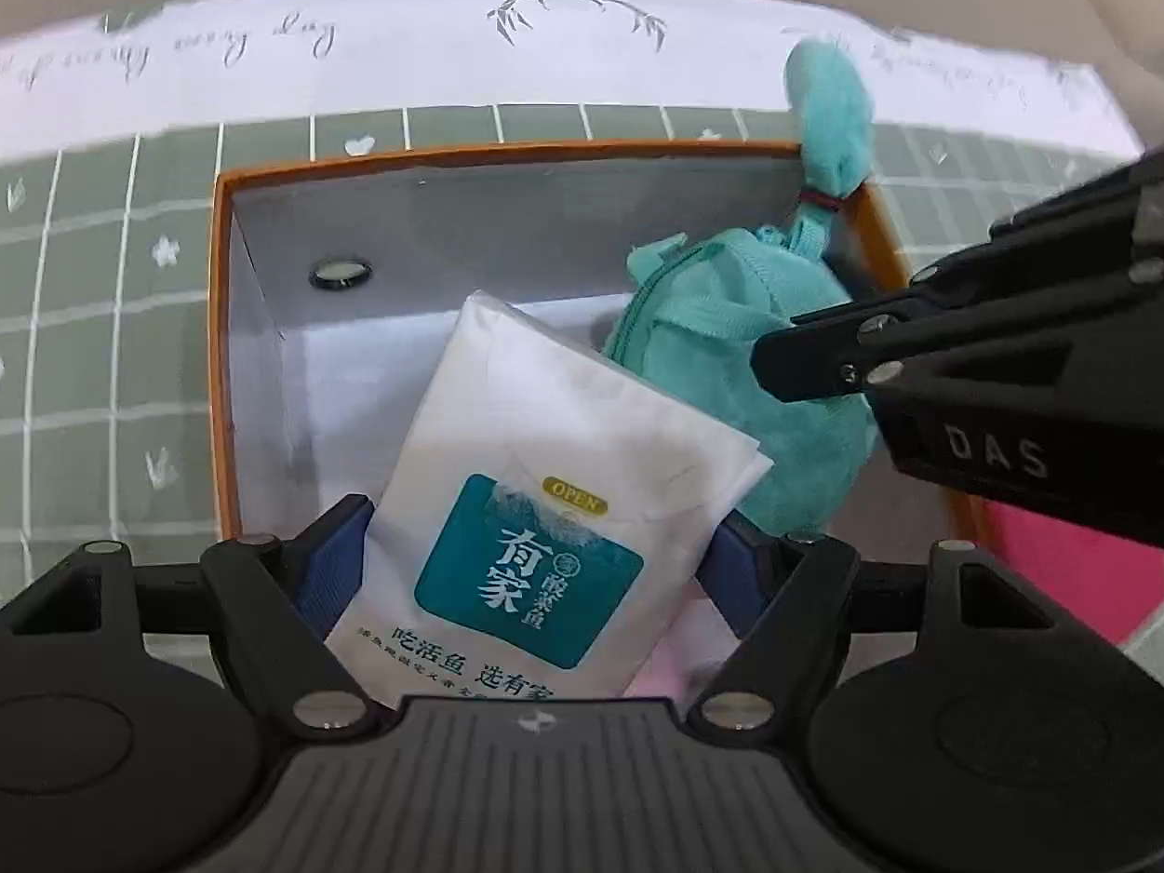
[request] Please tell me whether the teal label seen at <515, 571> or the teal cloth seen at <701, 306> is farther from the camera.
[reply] the teal cloth
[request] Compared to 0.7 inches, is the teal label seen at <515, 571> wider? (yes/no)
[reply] yes
